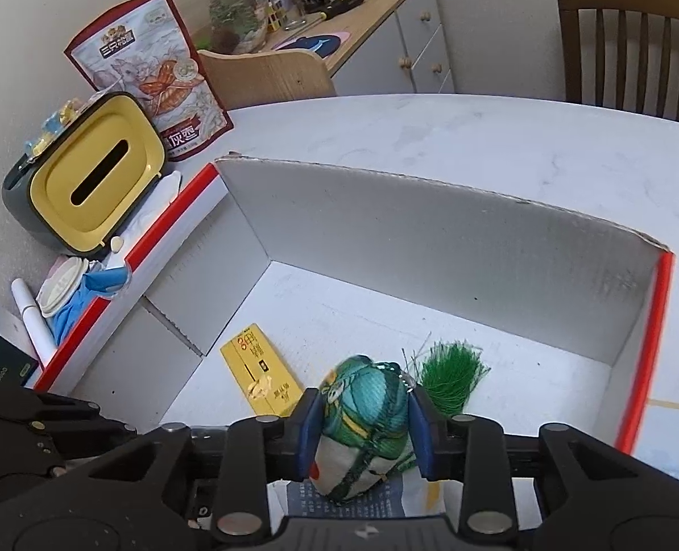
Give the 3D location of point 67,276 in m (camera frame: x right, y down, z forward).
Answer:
(-0.308, -0.002, 0.410)

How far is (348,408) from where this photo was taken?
13.1 cm

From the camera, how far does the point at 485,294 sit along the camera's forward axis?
0.232 metres

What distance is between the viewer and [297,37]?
0.649 metres

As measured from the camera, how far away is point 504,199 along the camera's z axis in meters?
0.174

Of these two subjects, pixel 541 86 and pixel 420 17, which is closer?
pixel 420 17

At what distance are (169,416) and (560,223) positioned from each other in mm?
286

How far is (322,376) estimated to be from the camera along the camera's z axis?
272 millimetres

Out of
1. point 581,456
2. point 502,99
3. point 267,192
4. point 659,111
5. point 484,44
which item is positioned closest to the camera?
point 581,456

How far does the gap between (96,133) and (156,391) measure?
0.316m

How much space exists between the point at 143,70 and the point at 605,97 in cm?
93.9

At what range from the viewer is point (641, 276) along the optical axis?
0.150 metres

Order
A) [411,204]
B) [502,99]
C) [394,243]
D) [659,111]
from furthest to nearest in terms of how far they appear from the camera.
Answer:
1. [659,111]
2. [502,99]
3. [394,243]
4. [411,204]

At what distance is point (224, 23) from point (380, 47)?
273mm

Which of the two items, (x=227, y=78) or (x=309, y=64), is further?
(x=227, y=78)

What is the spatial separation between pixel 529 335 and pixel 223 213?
222 millimetres

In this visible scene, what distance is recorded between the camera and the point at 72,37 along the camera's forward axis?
0.483 meters

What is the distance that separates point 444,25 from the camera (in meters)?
0.923

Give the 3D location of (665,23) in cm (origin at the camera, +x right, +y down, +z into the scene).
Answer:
(67.0, -55.3, 57.7)

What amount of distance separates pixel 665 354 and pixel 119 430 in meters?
0.321

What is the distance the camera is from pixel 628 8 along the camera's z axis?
587mm

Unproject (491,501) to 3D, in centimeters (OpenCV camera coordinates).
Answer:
(2.4, 3.7, 5.9)

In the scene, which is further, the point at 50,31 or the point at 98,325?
the point at 50,31
